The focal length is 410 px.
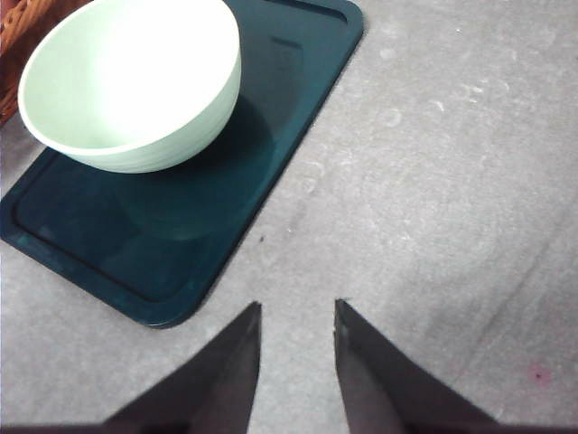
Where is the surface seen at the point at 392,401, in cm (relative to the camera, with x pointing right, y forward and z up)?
(1.7, 7.2, -3.3)

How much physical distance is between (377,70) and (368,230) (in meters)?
0.121

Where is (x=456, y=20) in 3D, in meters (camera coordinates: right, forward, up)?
(0.115, 0.296, 0.141)

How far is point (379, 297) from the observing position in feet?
0.723

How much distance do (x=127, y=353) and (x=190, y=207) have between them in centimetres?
9.0

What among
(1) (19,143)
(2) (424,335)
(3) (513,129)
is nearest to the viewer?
(2) (424,335)

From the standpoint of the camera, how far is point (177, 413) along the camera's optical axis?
69 mm

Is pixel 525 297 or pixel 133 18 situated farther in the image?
pixel 133 18

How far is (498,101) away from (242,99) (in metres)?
0.169

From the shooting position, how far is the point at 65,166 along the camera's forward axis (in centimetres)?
28.5

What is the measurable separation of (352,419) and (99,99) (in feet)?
0.857

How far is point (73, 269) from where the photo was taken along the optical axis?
24.6cm

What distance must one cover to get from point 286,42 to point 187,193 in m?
0.138

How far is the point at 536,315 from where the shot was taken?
0.676 ft

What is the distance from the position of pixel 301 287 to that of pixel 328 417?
66mm

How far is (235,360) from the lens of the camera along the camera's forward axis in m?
0.088

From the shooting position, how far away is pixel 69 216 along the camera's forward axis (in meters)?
0.267

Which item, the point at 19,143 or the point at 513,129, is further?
the point at 19,143

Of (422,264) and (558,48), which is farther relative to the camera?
(558,48)

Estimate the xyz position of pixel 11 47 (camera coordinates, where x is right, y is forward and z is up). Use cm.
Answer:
(-18.3, 26.1, 10.8)

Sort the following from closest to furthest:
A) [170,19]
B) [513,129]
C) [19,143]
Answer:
[513,129] < [170,19] < [19,143]

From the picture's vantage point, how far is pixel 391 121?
0.267m

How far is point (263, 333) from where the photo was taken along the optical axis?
22.1 centimetres
